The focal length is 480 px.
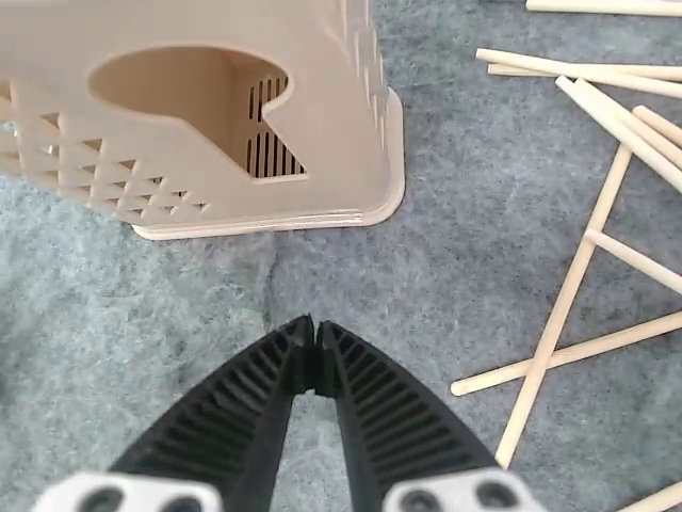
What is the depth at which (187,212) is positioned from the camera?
0.22m

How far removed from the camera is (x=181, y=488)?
73mm

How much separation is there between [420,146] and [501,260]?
0.216 ft

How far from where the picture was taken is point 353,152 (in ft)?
0.54

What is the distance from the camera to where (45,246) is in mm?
284

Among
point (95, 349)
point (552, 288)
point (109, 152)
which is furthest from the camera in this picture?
point (95, 349)

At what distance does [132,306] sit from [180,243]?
4.3cm

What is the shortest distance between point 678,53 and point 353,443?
22.3cm

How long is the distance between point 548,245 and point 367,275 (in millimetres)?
79

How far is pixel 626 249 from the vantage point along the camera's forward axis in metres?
0.20

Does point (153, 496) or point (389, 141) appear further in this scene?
point (389, 141)

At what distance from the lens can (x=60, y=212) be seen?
0.934 feet

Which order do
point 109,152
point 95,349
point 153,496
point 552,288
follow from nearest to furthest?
1. point 153,496
2. point 109,152
3. point 552,288
4. point 95,349

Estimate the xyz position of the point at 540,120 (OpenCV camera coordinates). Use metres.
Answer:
(0.092, -0.059, 0.218)

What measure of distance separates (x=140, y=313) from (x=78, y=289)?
0.05 meters

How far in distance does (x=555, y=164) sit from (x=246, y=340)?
6.37 inches

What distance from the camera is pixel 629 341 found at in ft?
0.62

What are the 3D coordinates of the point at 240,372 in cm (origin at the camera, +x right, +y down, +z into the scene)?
(-2.1, 2.7, 10.7)

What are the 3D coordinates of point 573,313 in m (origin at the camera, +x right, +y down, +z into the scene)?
(0.097, 0.025, 0.198)

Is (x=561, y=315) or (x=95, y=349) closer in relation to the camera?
(x=561, y=315)

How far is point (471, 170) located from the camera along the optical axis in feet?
0.73

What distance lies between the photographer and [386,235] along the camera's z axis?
0.742 feet
